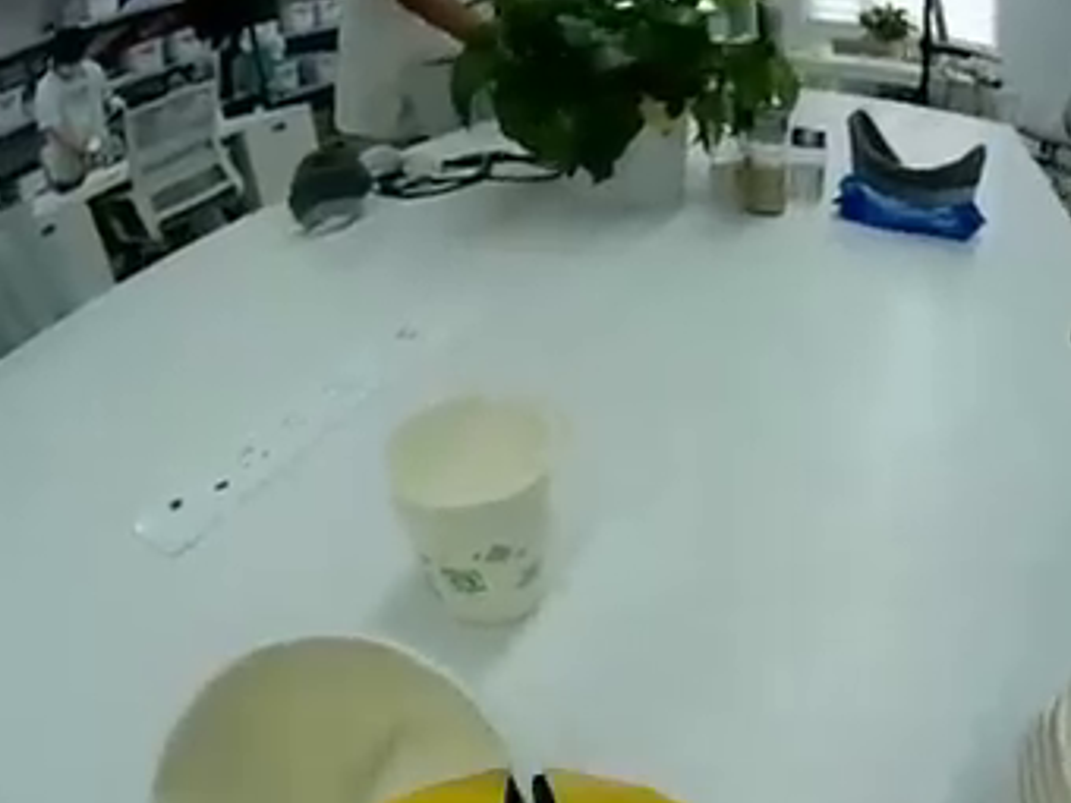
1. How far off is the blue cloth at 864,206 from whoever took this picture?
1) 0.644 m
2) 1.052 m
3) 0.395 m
1) 0.644 m
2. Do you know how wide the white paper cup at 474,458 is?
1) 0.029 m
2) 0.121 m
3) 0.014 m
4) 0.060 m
4) 0.060 m
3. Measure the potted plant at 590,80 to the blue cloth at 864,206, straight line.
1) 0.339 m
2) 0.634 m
1) 0.339 m
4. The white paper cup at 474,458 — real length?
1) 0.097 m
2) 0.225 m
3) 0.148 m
1) 0.097 m
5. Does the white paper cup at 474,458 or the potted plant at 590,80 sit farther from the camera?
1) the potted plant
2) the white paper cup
1) the potted plant
